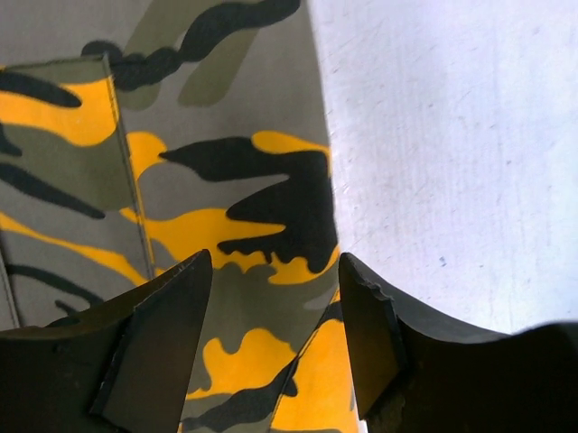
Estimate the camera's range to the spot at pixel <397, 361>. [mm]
Estimated at 70 millimeters.
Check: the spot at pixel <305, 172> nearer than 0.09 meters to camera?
no
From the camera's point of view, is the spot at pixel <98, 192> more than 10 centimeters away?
yes
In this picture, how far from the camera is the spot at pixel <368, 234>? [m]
Its depth is about 0.216 meters.
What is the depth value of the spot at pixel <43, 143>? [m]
It's 0.175 meters away.
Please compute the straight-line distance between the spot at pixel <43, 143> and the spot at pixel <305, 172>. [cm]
Estimated: 13.2 centimeters.
